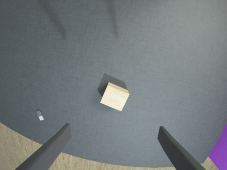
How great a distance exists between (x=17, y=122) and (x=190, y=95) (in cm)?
54.4

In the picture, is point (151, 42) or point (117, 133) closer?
point (151, 42)

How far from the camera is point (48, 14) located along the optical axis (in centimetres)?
23.6

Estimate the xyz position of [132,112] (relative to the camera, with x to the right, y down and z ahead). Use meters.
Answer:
(0.044, 0.067, 0.279)

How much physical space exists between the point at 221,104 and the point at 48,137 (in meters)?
0.557

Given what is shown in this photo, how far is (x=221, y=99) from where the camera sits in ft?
0.868

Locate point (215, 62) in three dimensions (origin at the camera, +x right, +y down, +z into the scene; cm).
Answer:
(28.4, -6.2, 24.4)

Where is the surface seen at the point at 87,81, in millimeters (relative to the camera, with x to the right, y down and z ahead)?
(-58, -7, 267)

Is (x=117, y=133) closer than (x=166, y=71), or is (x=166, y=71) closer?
(x=166, y=71)

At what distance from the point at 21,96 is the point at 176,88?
16.87 inches

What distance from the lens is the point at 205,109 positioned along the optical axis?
27.3 cm

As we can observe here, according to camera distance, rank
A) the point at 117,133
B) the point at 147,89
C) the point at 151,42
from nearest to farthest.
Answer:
1. the point at 151,42
2. the point at 147,89
3. the point at 117,133

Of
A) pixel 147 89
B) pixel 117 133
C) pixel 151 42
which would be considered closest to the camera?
pixel 151 42

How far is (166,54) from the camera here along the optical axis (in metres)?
0.248

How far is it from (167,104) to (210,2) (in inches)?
13.22

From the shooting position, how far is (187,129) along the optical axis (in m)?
0.287

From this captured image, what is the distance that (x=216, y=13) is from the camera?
0.696 feet

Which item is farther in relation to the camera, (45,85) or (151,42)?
(45,85)

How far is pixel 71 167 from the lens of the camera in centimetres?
124.3

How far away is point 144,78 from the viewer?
26.1 cm

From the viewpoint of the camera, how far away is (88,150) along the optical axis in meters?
0.310

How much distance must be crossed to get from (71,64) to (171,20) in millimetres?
258

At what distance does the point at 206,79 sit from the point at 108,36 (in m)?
0.277
